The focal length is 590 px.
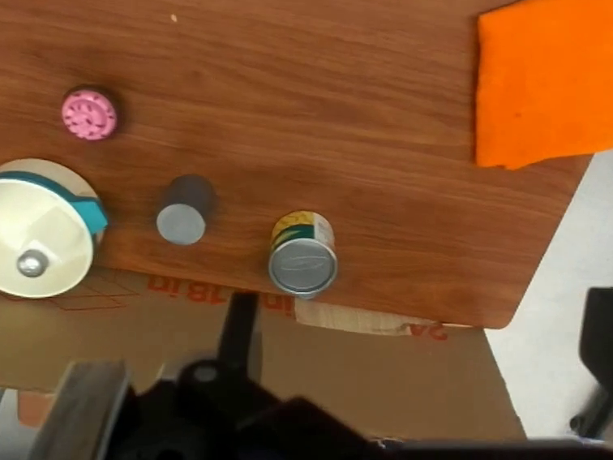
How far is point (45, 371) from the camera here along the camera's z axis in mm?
533

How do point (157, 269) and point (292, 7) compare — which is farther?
point (157, 269)

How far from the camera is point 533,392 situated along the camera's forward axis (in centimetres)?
175.7

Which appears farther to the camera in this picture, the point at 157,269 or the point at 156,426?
the point at 157,269

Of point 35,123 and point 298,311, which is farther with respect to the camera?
point 298,311

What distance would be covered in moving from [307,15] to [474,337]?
39.8 cm

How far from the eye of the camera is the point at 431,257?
636mm

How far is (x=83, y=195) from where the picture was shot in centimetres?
57.3

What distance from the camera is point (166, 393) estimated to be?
4.55 inches

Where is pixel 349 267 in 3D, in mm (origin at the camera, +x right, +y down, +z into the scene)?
(46, 41, 641)

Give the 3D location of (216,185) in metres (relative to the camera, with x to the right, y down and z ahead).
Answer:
(-0.089, -0.044, 0.595)

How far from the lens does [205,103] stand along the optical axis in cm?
55.5

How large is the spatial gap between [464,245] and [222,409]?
555 mm

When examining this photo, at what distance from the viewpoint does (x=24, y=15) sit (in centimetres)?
52.0

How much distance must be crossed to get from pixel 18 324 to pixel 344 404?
0.319 m

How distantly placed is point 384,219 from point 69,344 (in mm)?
330

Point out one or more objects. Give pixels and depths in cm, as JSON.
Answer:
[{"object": "towel", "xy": [565, 73], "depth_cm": 52.7}]

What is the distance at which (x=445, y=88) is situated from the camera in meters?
0.547
